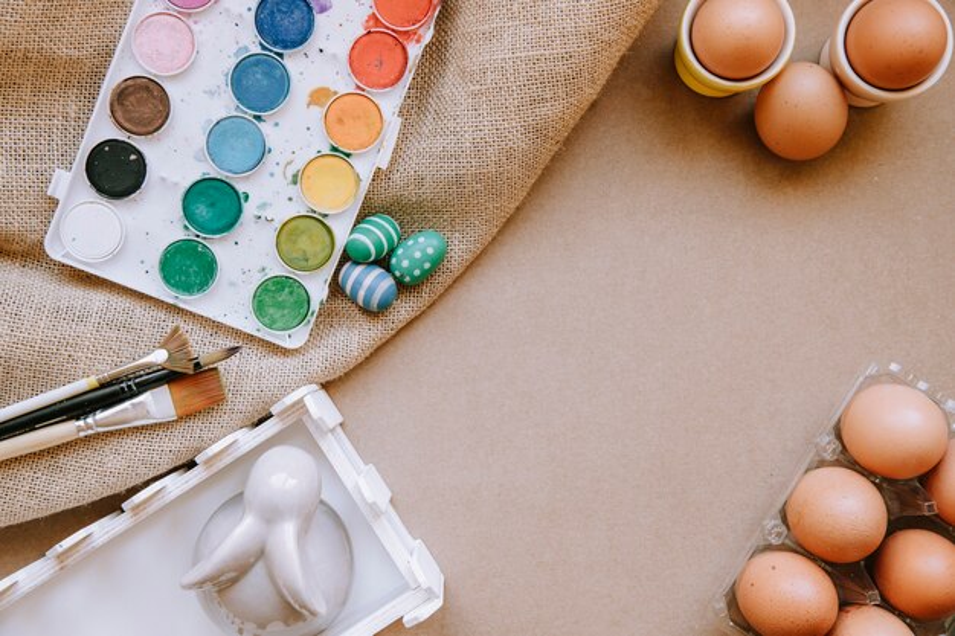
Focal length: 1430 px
Question: Tell me the distance from the viewpoint to the brown egg at pixel 894,430. In centimetres, please. Number only.
Answer: 60.5

Question: How far off is the brush bristle at pixel 197,392 from whoever took this picture? In centimetres, please. Number only.
Answer: 64.4

Question: What's the depth of the decorated easter egg at pixel 368,285 in this frame? In centimetres, please. Number only.
Answer: 64.6

Question: is the point at 656,249 closer than 30 cm to the camera
Answer: no

Question: How far does the metal ferrule at pixel 130,414 lie from the point of view of this shot? In centimetres, please. Number only.
Answer: 63.5

Question: What depth would a depth sensor at the camera report for the blue paint pan at pixel 260,83? In centimetres, please. Number only.
Answer: 64.7

Question: Is the point at 415,60 nearer than 50 cm to the camera or not?
Answer: no

Question: From the camera, how far is the point at 693,348? In centimetres, please. Number only.
Answer: 66.9

